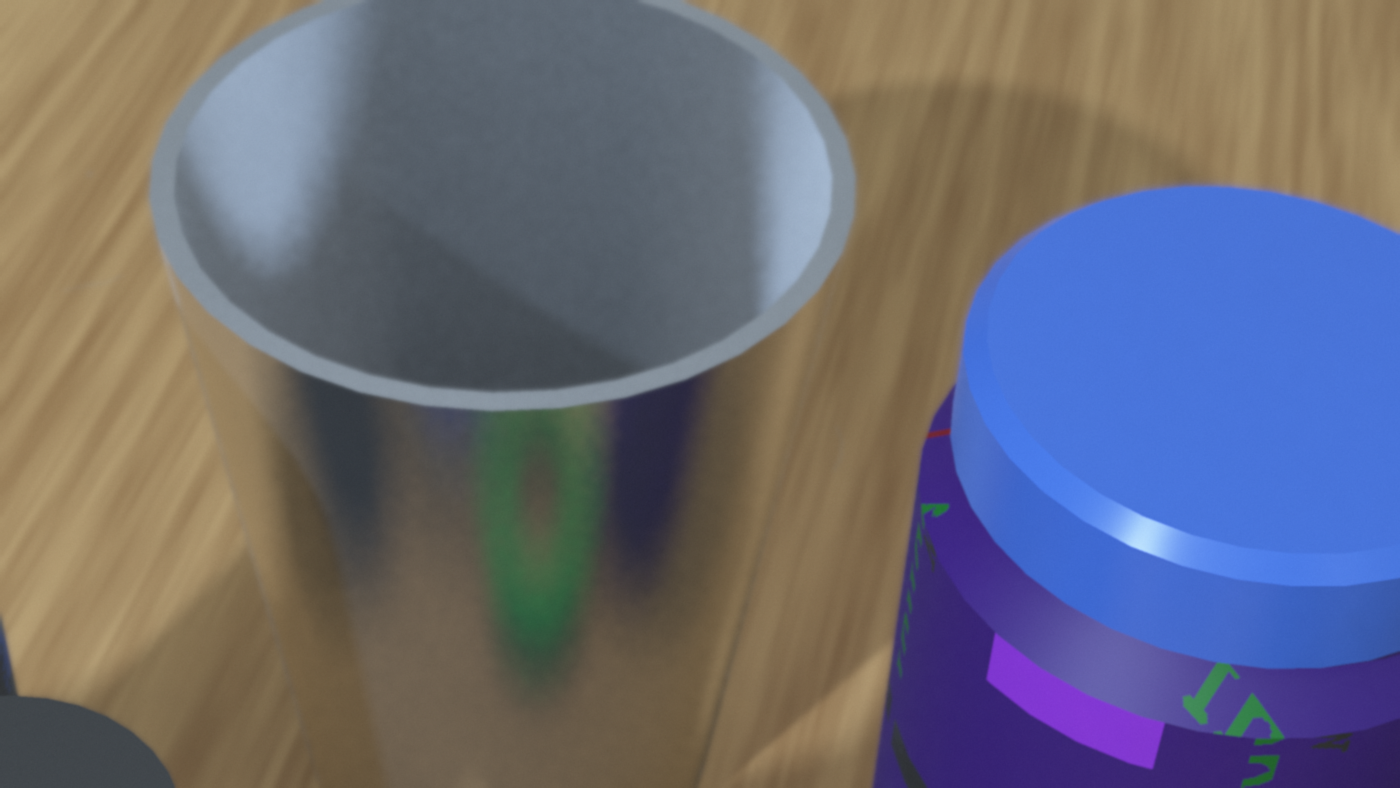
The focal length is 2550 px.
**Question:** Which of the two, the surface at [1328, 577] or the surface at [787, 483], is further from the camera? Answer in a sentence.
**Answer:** Between the surface at [1328, 577] and the surface at [787, 483], the one lying at greater depth is the surface at [787, 483].

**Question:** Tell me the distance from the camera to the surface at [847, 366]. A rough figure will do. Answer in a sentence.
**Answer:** By my estimate, the surface at [847, 366] is 0.45 metres from the camera.

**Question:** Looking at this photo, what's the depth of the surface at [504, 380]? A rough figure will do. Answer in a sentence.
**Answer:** The estimated depth of the surface at [504, 380] from the camera is 0.38 metres.

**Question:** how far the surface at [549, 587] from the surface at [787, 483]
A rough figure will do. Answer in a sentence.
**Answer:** A straight line from the surface at [549, 587] to the surface at [787, 483] would be 0.13 metres long.

